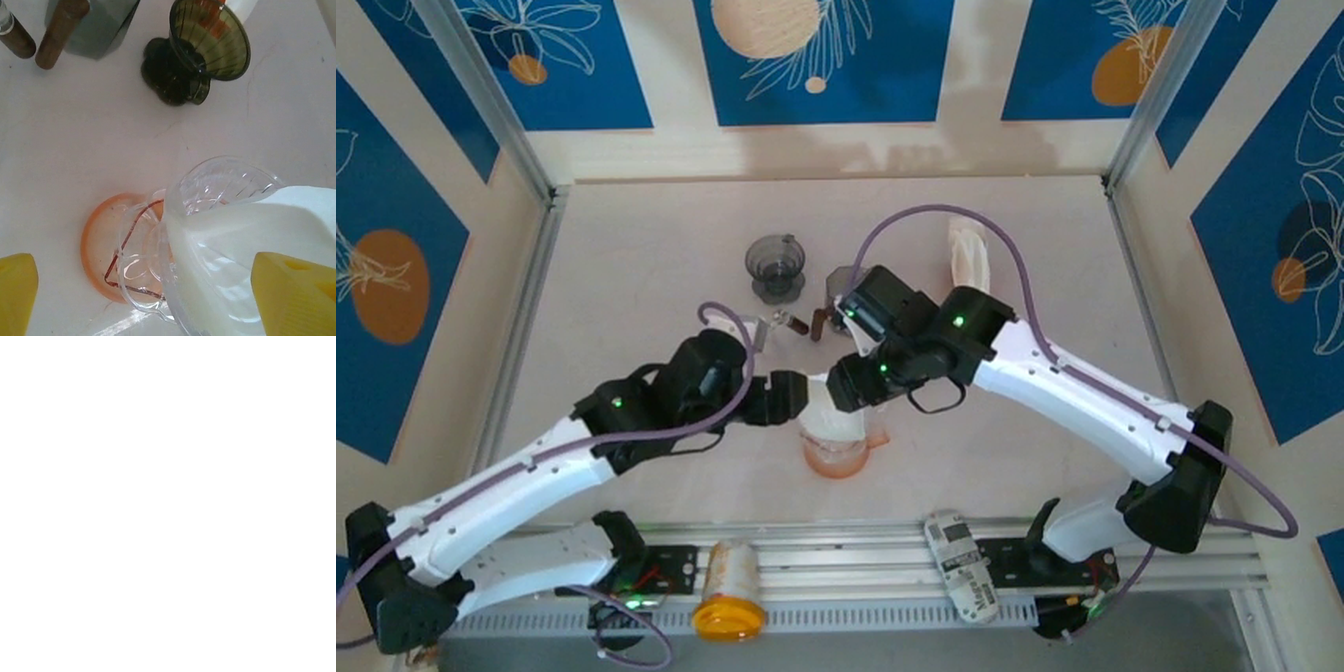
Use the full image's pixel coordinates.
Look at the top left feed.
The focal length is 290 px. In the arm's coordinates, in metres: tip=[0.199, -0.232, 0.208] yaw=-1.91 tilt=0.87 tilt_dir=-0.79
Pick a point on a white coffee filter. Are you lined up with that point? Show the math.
White coffee filter: pixel (248, 235)
Going straight down, the gripper lands at: (48, 258)
Error right in the image ≈ 0.065 m
Error up in the image ≈ 0.011 m
Image right, in the arm's axes = (cos(yaw), sin(yaw)) = (cos(-1.91), sin(-1.91)) = (-0.333, -0.943)
Image up, in the arm's axes = (-sin(yaw), cos(yaw)) = (0.943, -0.333)
Move = error right * image right + error up * image up = 0.065 * (-0.333, -0.943) + 0.011 * (0.943, -0.333) = (-0.011, -0.065) m
Target = tip + move = (0.199, -0.232) + (-0.011, -0.065) = (0.188, -0.297) m
Distance to move = sqrt((-0.011)^2 + (-0.065)^2) = 0.066 m
Lined up (within 0.02 m)? 0.066 >= 0.02, so no
